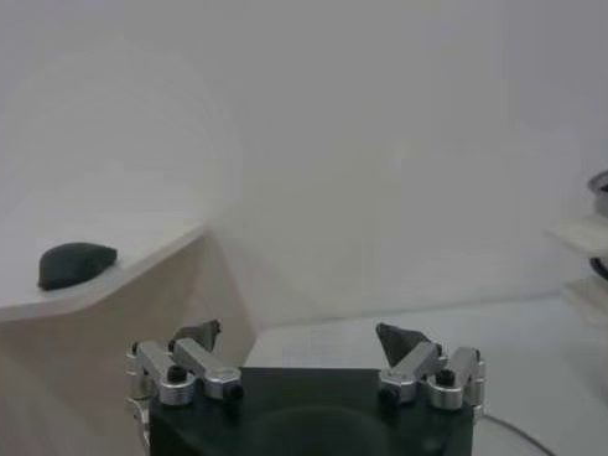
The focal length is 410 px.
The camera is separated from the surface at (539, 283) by 65.1 cm.
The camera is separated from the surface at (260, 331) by 73.5 cm.
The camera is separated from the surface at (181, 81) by 64.6 cm.
